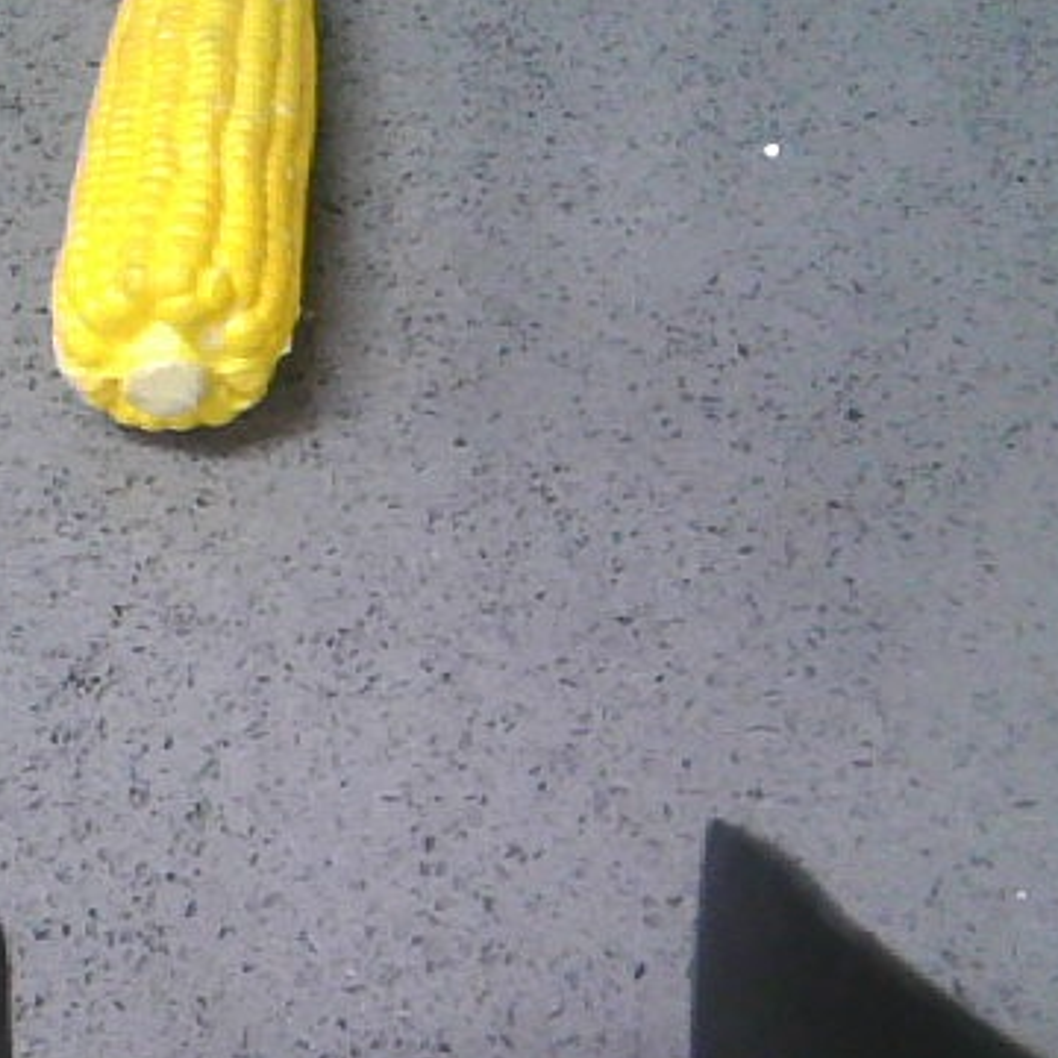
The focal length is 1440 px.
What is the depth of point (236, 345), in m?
0.274
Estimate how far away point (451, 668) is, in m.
0.273
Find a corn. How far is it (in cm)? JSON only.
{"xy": [186, 216], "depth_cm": 27.1}
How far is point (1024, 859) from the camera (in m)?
0.251
